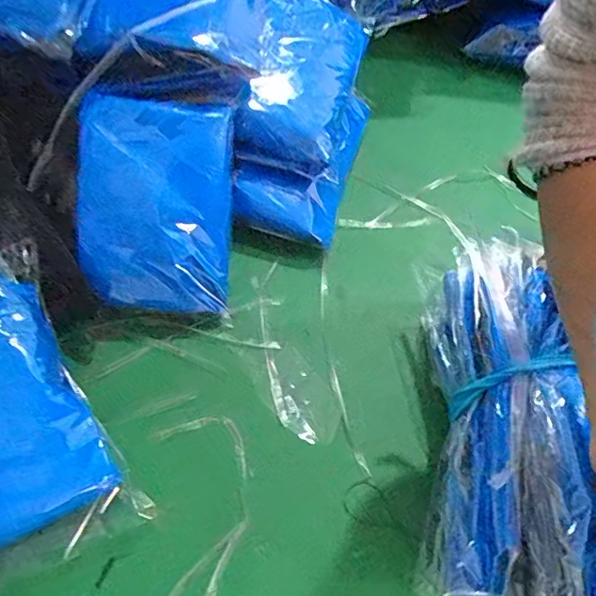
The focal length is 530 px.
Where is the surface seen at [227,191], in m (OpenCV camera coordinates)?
(-0.081, -0.122, 0.604)

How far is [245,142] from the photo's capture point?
0.603 m

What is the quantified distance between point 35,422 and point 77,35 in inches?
14.11

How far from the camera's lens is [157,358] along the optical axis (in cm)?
58.1

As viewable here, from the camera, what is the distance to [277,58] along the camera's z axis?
0.627 meters

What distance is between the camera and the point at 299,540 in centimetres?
49.4

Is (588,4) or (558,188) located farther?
(558,188)

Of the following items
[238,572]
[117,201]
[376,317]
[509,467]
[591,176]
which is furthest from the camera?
[376,317]

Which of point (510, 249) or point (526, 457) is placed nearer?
point (526, 457)

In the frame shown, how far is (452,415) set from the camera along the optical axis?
0.493 m

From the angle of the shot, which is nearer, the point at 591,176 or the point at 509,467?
the point at 591,176

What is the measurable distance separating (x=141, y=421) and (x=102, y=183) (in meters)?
0.245

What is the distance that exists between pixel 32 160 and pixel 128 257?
0.442 feet

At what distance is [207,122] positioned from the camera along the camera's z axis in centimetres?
57.1

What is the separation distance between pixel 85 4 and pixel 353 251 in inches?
15.09

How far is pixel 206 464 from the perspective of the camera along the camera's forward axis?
0.520 m

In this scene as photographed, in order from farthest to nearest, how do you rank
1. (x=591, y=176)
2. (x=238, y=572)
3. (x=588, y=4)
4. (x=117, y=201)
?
(x=117, y=201), (x=238, y=572), (x=591, y=176), (x=588, y=4)

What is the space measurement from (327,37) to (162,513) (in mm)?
593

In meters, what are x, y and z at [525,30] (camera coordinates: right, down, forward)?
(0.346, -0.407, 0.803)

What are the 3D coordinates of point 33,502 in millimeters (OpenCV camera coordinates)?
(-228, 176, 456)

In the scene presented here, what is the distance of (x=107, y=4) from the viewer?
521 millimetres

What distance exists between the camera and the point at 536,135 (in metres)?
0.300

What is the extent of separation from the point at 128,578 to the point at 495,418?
13.68 inches
